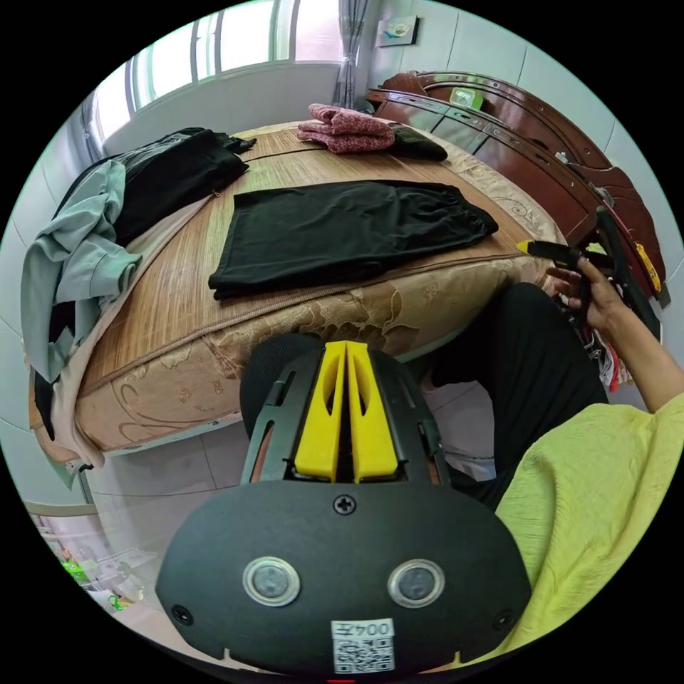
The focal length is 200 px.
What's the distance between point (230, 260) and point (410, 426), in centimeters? 36.3 cm.
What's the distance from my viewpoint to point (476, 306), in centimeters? 38.2 cm.
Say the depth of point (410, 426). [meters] 0.073 m.
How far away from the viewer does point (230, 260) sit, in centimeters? 29.4 cm.
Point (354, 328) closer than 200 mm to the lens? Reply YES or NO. NO.
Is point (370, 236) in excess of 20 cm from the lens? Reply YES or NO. YES.
